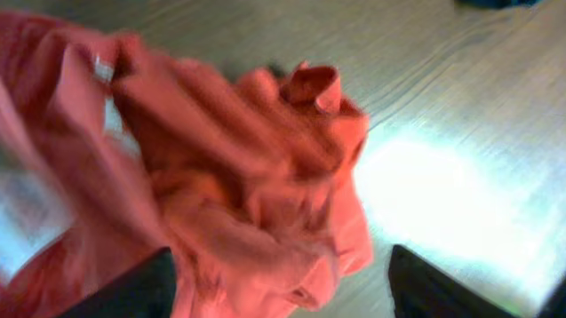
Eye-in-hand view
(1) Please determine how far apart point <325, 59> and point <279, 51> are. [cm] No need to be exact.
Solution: Somewhere around 4cm.
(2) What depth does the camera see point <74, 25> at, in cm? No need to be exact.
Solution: The camera is 20cm from point <74, 25>.
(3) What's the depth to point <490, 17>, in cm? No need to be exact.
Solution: Roughly 32cm from the viewpoint.
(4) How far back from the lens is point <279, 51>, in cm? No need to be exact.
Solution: It's 25cm away.
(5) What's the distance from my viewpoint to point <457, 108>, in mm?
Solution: Close to 303mm.
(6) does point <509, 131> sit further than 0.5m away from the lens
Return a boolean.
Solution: False
